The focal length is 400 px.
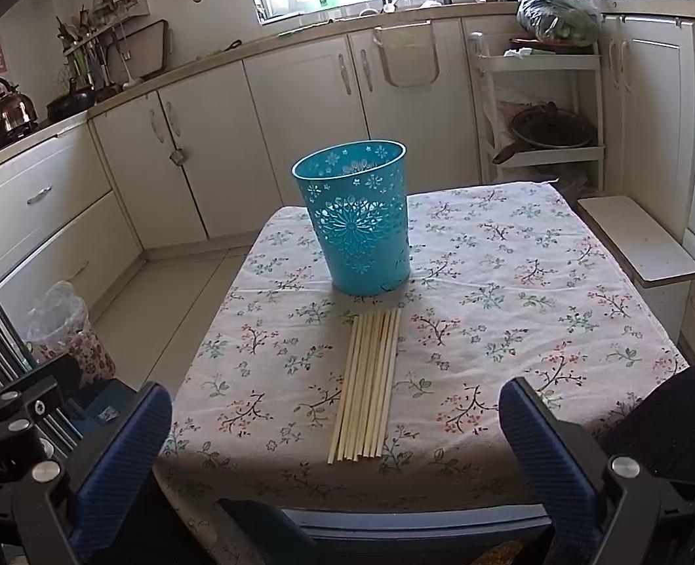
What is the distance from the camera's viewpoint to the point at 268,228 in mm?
704

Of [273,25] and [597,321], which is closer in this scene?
[597,321]

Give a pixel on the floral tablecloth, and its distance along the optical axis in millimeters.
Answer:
(500, 293), 438 millimeters

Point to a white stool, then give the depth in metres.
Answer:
(641, 244), 0.702 metres

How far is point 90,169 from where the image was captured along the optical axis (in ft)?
4.517

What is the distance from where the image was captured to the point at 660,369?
27.8 cm

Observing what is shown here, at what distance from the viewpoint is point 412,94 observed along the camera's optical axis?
3.981 ft

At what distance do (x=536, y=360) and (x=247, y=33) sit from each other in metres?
1.884

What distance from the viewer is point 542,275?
1.458 feet

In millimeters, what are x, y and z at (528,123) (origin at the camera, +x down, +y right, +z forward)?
(-496, 575, 1112)

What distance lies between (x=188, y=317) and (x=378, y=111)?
952 millimetres

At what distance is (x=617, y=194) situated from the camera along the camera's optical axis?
0.976m

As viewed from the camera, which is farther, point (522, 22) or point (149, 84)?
point (149, 84)

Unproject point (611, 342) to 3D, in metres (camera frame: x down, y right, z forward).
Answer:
(0.059, 0.254, 0.325)

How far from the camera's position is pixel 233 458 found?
31.9cm

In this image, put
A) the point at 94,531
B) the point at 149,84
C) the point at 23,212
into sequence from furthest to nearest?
the point at 149,84, the point at 23,212, the point at 94,531

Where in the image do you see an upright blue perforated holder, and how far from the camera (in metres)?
[356,218], 0.424 metres

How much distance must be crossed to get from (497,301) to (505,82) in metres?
0.965

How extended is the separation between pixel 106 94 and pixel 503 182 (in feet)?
5.886

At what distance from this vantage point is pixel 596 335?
0.339 meters
